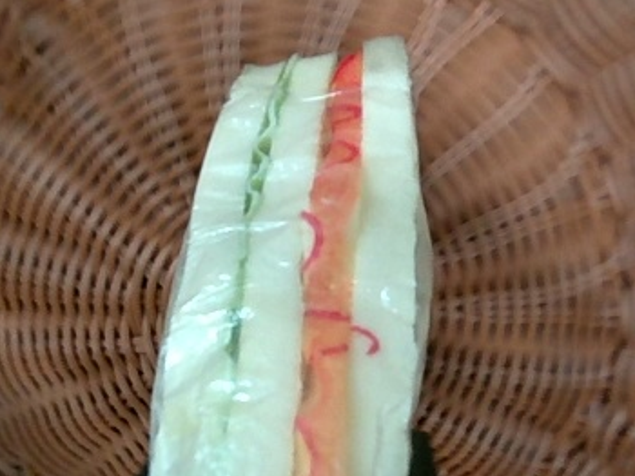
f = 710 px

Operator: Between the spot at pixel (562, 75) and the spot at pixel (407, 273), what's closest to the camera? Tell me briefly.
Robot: Looks like the spot at pixel (407, 273).
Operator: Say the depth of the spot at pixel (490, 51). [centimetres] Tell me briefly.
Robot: 19.8 cm, roughly.
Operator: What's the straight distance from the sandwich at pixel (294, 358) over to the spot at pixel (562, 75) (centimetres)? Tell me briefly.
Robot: Best guess: 11.6 cm.
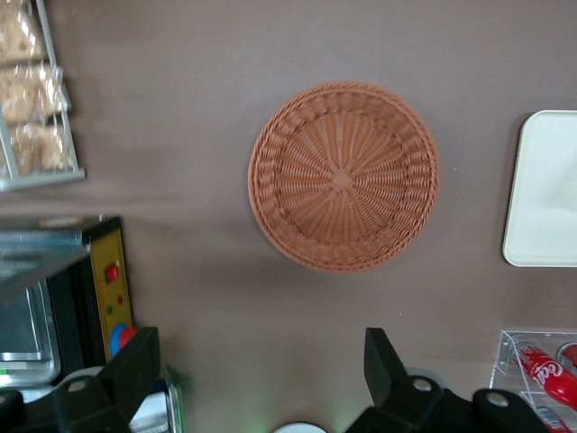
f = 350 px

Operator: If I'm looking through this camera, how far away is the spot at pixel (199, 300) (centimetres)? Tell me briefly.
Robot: 63.5 cm.
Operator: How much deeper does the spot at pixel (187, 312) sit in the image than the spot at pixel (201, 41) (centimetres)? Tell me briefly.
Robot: The gap is 9.4 cm.
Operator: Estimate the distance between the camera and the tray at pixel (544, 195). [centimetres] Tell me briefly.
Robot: That's 60.0 cm.
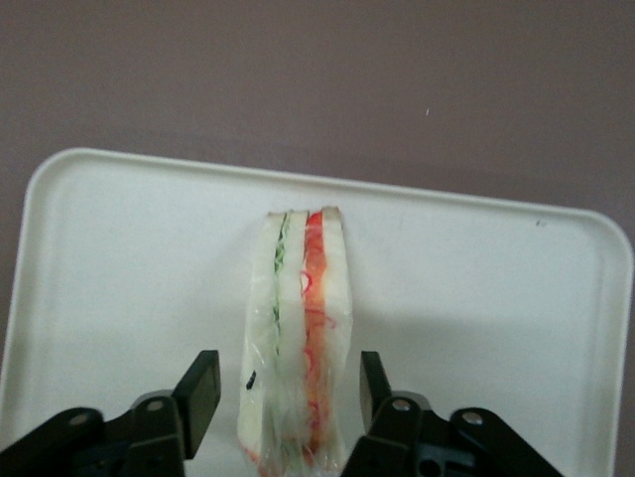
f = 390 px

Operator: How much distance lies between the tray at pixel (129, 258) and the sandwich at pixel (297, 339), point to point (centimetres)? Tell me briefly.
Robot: About 12.6 cm apart.
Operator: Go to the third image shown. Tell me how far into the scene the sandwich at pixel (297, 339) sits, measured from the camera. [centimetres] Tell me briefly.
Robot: Somewhere near 19.6 cm.
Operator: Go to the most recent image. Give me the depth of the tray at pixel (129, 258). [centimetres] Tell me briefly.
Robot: 24.4 cm or so.
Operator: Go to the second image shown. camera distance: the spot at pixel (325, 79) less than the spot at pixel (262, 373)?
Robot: Yes.
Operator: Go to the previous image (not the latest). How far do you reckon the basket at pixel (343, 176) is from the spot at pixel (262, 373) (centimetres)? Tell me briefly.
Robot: Somewhere around 39.9 cm.
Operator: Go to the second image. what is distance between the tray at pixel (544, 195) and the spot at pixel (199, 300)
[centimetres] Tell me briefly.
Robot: Estimated: 63.5 cm.
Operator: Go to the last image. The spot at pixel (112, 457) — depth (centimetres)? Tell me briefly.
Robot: 10.1 cm, roughly.
